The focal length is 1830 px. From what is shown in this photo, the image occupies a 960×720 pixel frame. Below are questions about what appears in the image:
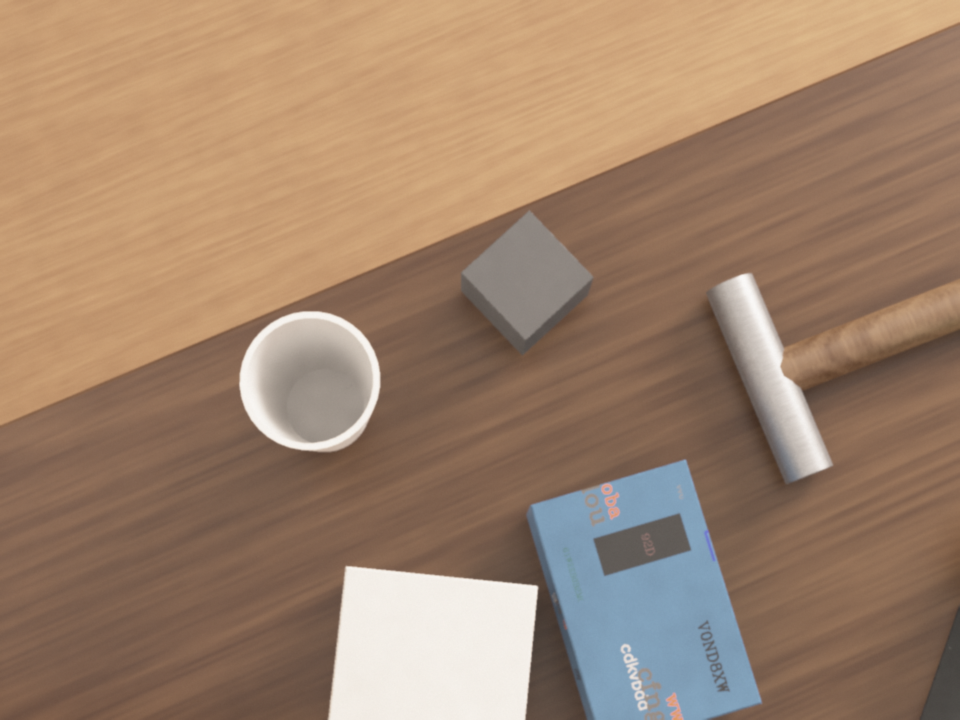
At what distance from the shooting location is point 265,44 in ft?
5.875

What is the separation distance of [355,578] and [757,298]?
260mm

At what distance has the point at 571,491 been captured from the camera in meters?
0.969

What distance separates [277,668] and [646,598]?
0.200 meters

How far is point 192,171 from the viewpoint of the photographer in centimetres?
177.0

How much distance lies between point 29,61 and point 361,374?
0.978 m

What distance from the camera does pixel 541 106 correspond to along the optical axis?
1783 mm

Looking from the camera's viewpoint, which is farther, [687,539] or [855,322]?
[855,322]

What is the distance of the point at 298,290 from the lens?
1752 millimetres

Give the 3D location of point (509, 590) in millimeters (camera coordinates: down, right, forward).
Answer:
(112, 14, 888)

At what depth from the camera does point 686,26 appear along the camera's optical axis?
5.896 feet

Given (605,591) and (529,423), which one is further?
(529,423)

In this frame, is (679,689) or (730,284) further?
(730,284)

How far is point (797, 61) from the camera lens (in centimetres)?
179.2

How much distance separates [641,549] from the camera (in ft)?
2.960

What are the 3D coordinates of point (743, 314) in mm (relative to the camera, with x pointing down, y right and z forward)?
(-24, 138, 958)

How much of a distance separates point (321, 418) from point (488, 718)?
191 mm
